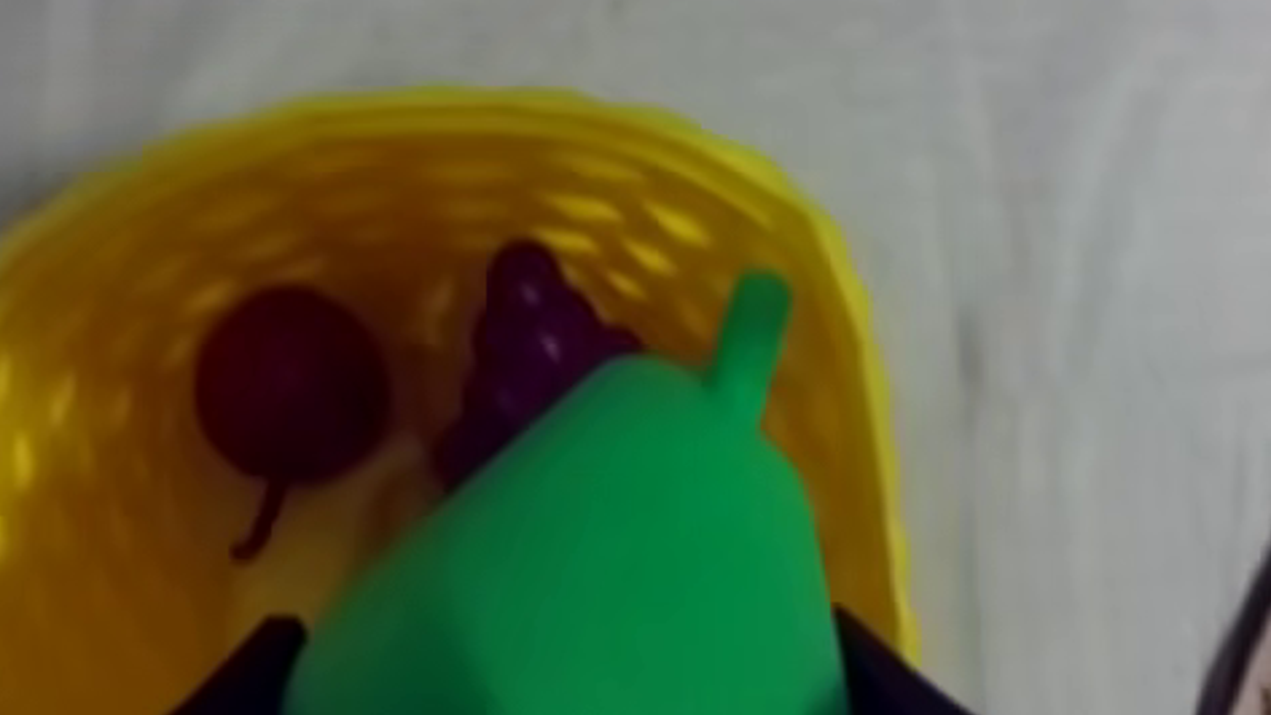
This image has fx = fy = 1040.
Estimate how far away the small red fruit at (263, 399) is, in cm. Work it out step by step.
Actual size: about 5.1 cm
Edges: (208, 336), (332, 477)
Size in pixels = sqrt((332 - 208)^2 + (477 - 336)^2) = 188 px
Depth = focal length * actual size / size in pixels = 1040 * 5.1 / 188 = 28.2 cm
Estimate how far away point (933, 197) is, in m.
0.31
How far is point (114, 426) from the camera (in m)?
0.25
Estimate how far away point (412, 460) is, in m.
0.28
